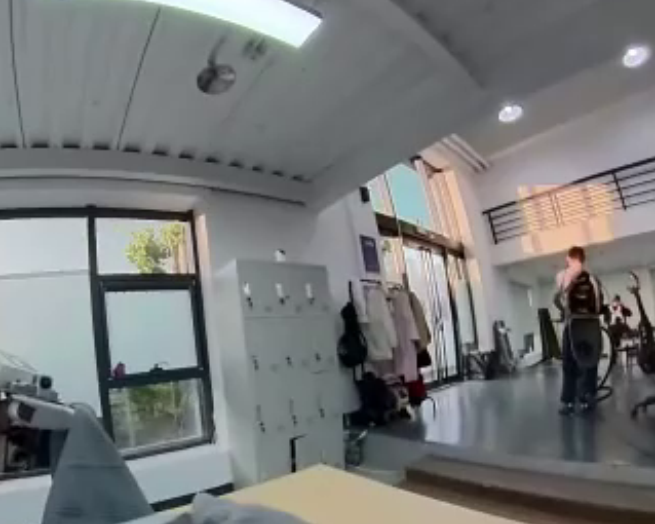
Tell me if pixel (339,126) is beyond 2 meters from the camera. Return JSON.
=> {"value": true}
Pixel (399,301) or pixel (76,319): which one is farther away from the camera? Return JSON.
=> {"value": "pixel (399,301)"}
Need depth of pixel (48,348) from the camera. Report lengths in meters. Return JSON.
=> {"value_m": 1.59}
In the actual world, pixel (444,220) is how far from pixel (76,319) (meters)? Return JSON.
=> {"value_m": 6.54}
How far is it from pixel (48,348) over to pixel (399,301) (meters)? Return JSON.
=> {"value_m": 3.41}
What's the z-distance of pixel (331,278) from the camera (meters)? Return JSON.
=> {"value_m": 3.47}
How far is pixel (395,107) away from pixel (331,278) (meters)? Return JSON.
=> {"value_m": 1.72}
